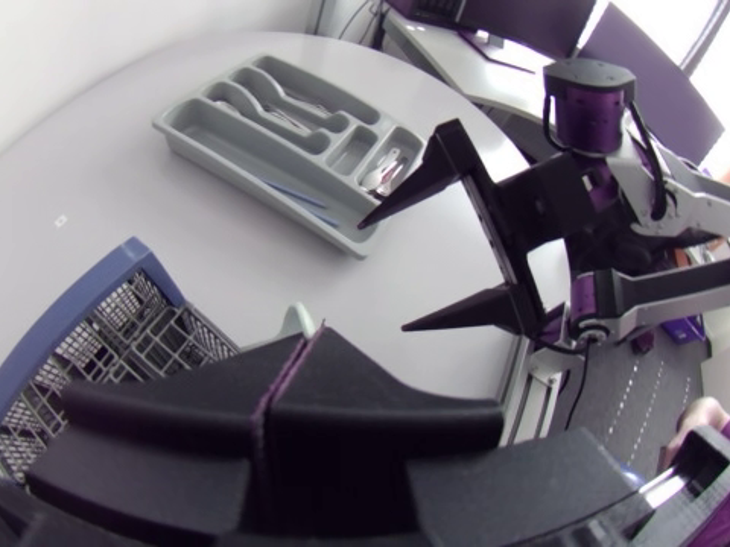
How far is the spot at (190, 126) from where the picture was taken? 45.3 centimeters
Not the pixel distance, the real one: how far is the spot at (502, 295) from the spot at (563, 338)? 22.6 centimeters
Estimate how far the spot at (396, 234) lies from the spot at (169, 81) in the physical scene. 51.8 centimeters
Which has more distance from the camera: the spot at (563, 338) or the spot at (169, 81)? The spot at (169, 81)
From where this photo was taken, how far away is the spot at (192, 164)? 43.4 centimeters
